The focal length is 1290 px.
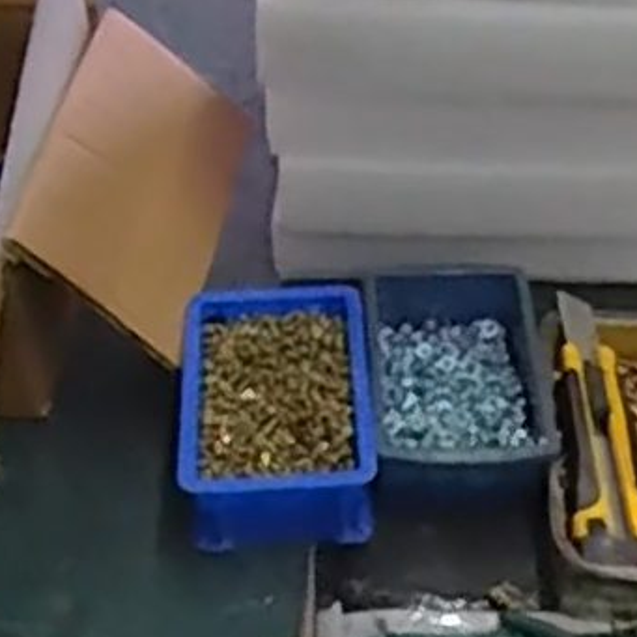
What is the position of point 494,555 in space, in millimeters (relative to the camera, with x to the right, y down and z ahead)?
(89, 121, 658)

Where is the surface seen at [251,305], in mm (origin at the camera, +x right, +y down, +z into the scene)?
(-38, -7, 734)

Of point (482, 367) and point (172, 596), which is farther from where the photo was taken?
point (482, 367)

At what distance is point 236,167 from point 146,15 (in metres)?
0.308

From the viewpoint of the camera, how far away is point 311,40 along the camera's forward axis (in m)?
0.708

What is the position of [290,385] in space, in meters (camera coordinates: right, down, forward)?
(-0.015, 0.036, 0.699)

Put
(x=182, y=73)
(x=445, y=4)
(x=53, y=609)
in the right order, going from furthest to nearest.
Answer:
(x=182, y=73) > (x=445, y=4) > (x=53, y=609)

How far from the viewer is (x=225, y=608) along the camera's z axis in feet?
2.117

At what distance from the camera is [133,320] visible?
67.7 cm

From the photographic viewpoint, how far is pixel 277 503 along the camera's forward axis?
64.1 cm

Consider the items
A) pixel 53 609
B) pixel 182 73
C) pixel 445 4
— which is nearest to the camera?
pixel 53 609

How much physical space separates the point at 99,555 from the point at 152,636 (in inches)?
2.26

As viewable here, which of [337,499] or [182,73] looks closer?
[337,499]

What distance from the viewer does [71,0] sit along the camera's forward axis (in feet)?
2.625

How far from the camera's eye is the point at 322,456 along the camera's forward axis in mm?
666

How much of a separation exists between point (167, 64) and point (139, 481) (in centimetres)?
30.4

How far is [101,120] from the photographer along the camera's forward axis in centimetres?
78.2

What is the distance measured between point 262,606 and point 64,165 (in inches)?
10.67

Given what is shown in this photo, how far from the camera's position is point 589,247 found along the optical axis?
764 mm

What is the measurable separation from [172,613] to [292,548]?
2.73 inches

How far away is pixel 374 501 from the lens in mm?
664

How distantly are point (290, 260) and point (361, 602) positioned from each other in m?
0.246

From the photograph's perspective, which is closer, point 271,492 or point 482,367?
point 271,492
